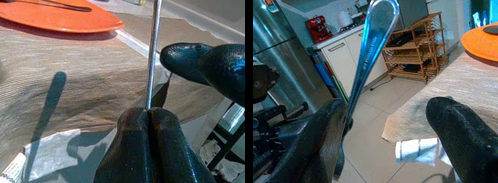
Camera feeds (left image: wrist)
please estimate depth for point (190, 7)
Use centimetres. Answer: It's 70.2 cm away.
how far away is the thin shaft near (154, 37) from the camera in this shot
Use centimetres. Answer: It's about 10.7 cm away.
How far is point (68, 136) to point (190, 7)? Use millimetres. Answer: Roughly 601 mm.
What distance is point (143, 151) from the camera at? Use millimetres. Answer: Looks like 65 mm.
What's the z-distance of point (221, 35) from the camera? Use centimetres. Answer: Roughly 63.4 cm.
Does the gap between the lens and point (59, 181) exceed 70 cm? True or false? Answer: False.
